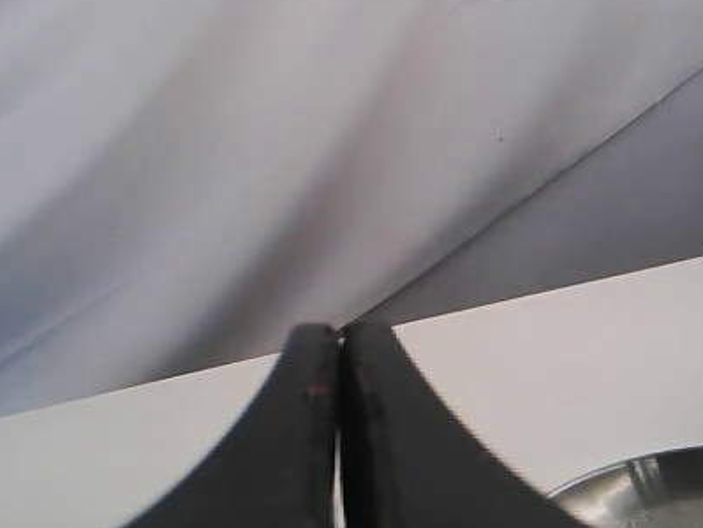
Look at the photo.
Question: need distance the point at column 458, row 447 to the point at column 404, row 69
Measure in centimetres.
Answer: 61.7 cm.

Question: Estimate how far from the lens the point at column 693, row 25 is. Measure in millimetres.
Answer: 691 mm.

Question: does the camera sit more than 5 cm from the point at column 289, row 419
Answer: Yes.

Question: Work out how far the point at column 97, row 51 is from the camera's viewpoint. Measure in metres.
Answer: 0.640 m.

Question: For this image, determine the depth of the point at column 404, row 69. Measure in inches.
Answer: 26.7 in.

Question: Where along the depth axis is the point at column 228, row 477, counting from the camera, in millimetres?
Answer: 79 mm.

